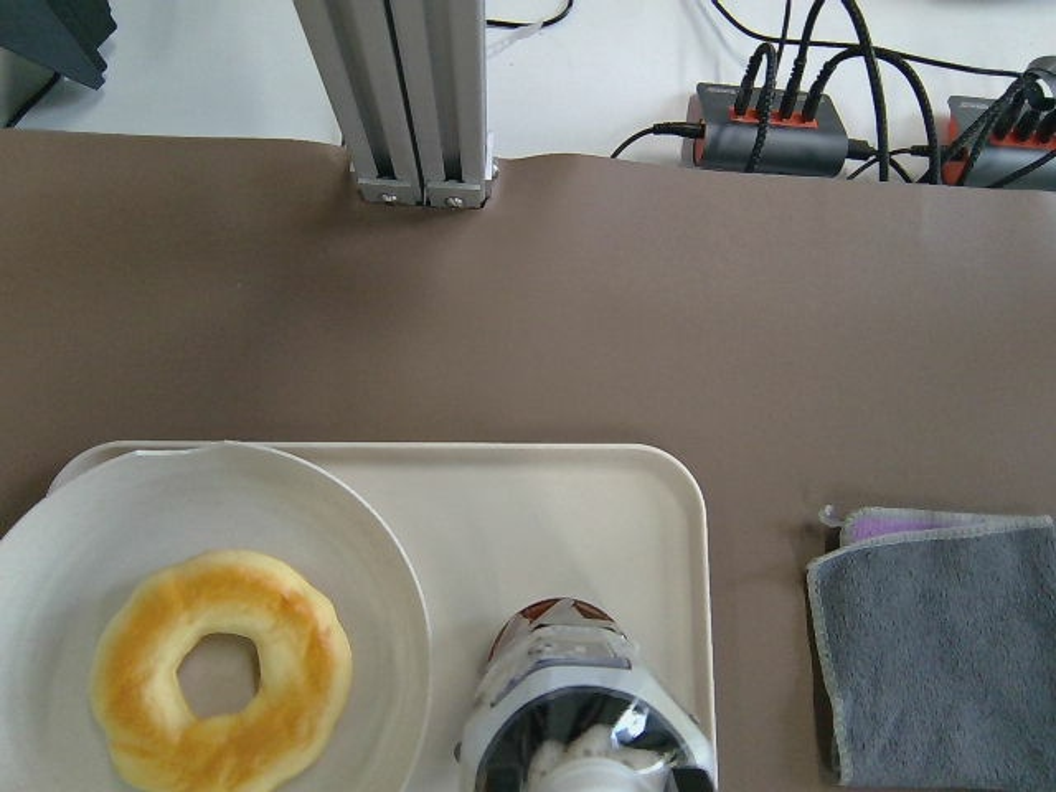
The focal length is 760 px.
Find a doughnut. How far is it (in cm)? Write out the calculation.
Position in the image: (240, 593)
Endpoints: (91, 670), (350, 670)
Size in the image = 350 − 91 = 259 px
Actual size ≈ 10.5 cm
Distance = focal length × actual size ÷ size in the image = 760 × 10.5 ÷ 259 = 30.8 cm
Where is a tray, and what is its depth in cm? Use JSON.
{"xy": [504, 527], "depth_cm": 36.5}
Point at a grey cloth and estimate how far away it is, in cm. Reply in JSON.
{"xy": [933, 619], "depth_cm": 36.1}
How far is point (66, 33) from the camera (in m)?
0.458
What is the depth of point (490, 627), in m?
0.356
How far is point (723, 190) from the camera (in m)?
0.403
